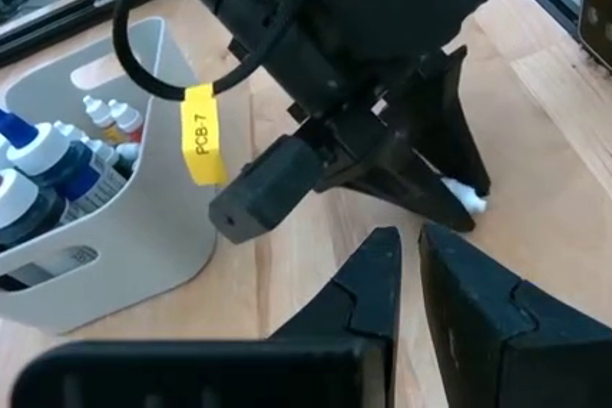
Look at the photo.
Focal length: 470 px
Turning the photo 90 degrees so its left edge becomes the bottom, would the white cap seen at <6, 205> be above or below the gripper?
(A) below
(B) above
Answer: A
For the quickest grab of the white cap seen at <6, 205>, should the gripper parked at the right or left edge of the picture be used?
(A) left
(B) right
Answer: A
